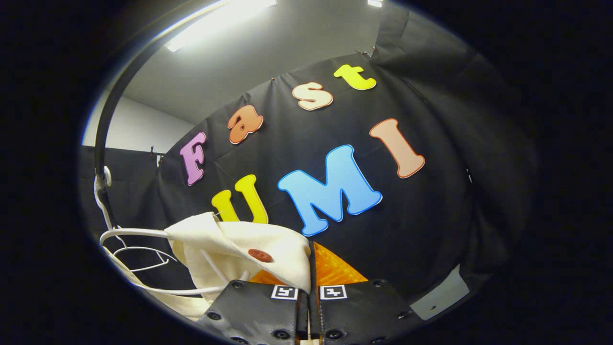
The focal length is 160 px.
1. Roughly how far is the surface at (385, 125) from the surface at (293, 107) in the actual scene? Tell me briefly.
My estimate is 17.8 in.
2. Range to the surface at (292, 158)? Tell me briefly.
Estimated at 25.1 in.
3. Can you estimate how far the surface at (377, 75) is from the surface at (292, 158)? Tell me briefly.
Close to 29.4 in.
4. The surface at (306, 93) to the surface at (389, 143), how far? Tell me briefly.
About 19.7 in apart.
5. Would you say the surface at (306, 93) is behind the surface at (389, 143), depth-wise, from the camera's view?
Yes
